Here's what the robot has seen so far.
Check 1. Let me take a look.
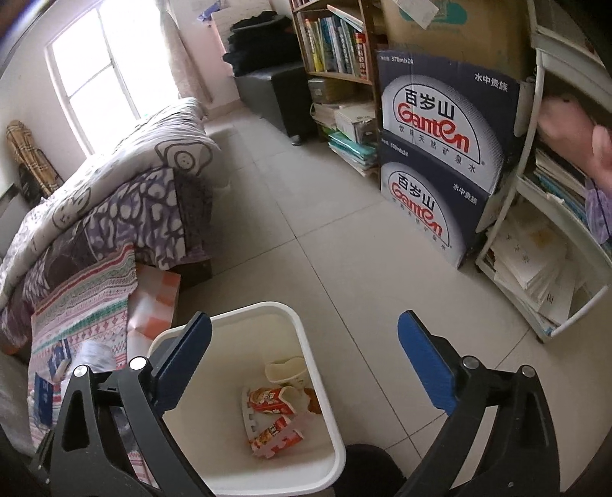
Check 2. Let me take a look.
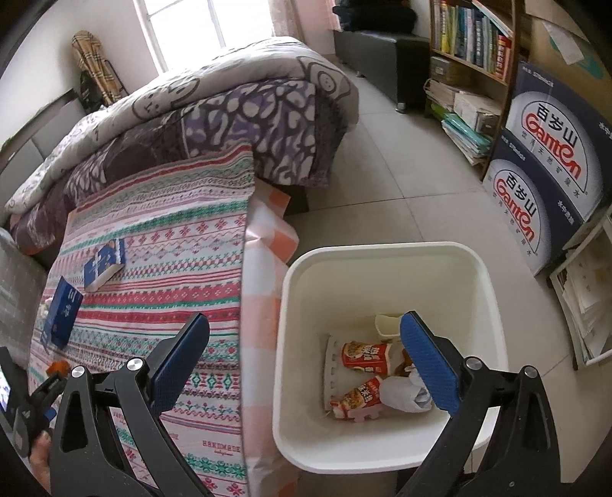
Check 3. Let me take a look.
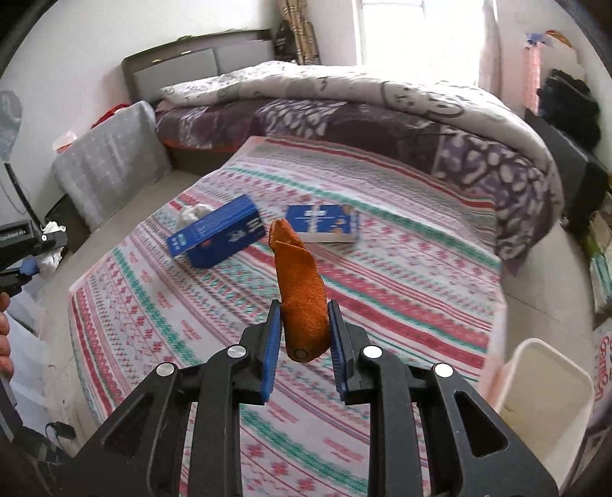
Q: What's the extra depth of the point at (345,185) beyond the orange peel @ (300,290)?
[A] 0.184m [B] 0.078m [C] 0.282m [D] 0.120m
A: [C]
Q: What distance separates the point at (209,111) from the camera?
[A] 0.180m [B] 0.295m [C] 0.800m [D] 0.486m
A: [C]
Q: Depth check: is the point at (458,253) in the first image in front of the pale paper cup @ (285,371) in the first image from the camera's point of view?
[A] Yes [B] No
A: [B]
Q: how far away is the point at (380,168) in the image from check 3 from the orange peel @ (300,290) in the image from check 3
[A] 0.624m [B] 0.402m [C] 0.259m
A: [B]
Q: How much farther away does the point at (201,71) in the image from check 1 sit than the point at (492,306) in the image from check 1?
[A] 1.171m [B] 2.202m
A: [A]
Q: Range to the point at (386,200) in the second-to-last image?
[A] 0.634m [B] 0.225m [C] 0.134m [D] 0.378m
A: [A]
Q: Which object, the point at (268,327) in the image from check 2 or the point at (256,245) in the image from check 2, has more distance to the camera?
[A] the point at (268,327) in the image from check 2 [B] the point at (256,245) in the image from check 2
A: [B]
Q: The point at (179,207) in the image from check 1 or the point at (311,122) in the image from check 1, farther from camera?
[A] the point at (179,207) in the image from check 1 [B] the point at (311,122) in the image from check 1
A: [B]
